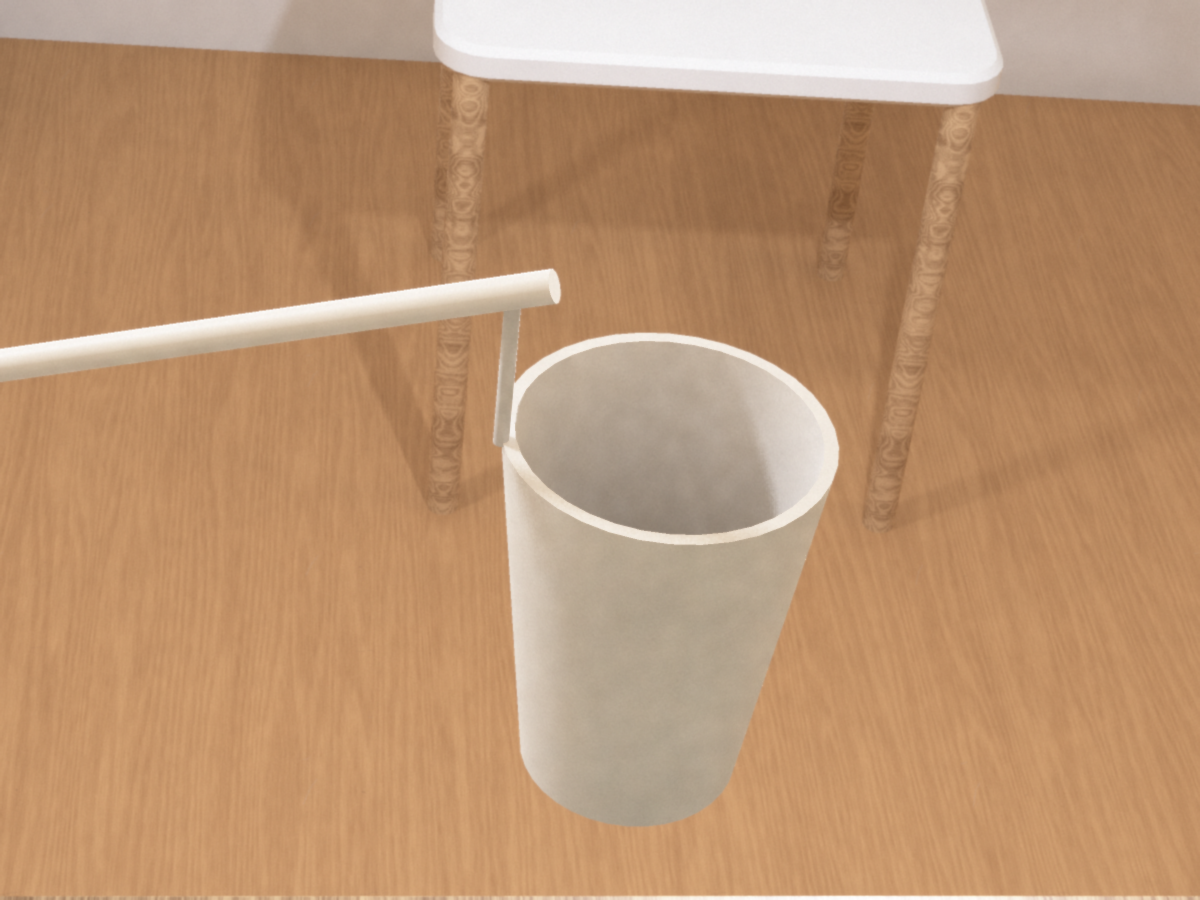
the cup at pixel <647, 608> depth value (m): 0.54
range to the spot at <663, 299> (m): 2.55
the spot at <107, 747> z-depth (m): 2.02
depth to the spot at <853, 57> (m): 2.02
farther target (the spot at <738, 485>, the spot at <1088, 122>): spot at <1088, 122>
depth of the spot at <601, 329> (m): 2.50
